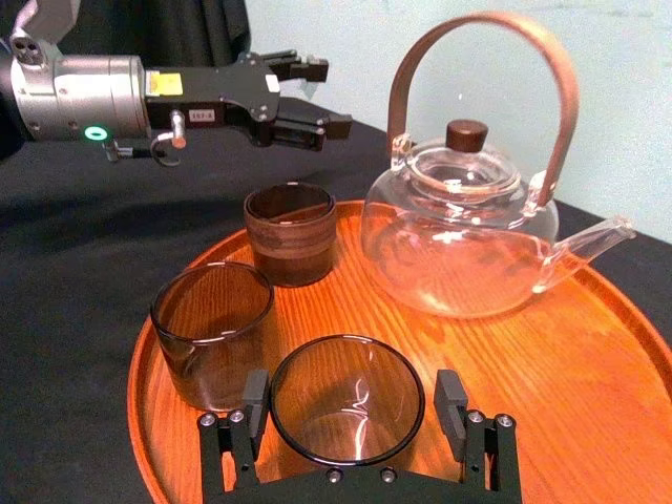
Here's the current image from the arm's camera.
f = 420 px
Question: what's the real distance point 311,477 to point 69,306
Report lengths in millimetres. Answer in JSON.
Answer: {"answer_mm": 278}

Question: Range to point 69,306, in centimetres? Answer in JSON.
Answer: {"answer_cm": 31.5}

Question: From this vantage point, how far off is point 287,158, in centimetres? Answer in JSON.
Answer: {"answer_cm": 55.8}

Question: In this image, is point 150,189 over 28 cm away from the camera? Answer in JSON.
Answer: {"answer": true}

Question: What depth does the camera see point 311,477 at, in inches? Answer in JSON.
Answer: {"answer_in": 4.8}

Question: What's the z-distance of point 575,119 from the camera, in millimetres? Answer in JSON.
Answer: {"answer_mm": 229}

